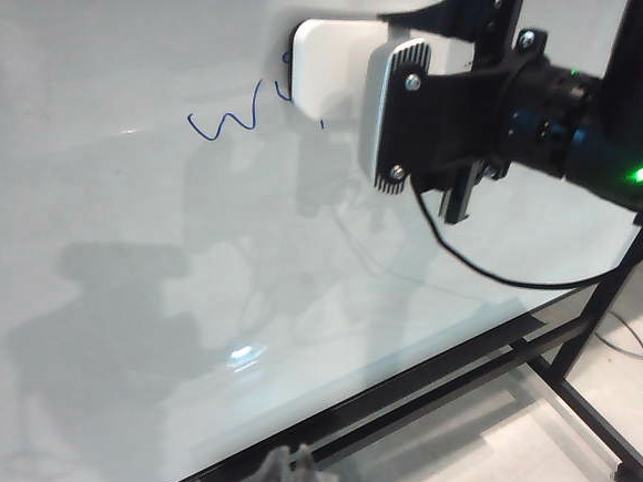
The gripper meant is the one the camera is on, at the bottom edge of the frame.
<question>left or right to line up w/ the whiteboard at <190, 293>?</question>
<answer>left</answer>
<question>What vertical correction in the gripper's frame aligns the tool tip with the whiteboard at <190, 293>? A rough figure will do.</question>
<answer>14 centimeters down</answer>
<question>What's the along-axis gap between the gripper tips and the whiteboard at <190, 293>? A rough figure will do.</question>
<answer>29 centimeters</answer>
